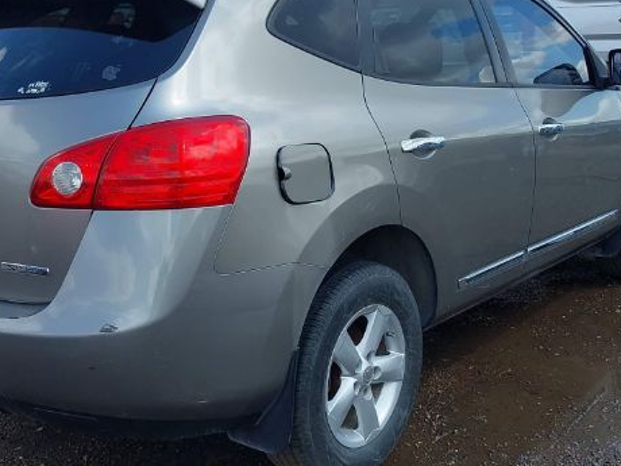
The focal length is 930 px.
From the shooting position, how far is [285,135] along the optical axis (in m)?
2.67

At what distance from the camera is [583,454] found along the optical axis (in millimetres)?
3315

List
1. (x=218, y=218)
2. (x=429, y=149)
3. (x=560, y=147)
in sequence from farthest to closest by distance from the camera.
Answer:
(x=560, y=147) > (x=429, y=149) > (x=218, y=218)

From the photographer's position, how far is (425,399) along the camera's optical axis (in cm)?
381

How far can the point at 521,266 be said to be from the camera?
392 cm

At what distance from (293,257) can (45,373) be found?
0.74 m

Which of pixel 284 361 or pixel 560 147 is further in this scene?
pixel 560 147

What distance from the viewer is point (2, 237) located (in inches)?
101

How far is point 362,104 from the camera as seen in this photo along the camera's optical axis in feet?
9.79

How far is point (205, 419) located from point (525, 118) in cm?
193

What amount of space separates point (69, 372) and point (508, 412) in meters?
1.88

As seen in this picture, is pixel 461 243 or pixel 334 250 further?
pixel 461 243

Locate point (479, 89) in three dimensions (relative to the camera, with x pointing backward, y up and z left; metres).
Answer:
(-3.61, 0.55, -0.66)

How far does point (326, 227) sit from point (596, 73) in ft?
7.65

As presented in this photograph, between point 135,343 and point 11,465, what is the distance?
123cm

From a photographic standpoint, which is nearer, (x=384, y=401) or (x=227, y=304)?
(x=227, y=304)

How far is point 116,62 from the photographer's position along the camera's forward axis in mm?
2649

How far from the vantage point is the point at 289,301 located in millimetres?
2648

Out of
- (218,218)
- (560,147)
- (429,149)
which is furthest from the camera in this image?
(560,147)

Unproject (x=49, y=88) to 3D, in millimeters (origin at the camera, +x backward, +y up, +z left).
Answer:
(-2659, 414, 748)

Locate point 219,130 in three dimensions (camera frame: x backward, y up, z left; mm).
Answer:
(-2527, 279, 247)

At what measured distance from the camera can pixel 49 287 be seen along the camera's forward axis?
251 cm

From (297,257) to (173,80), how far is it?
1.97 feet
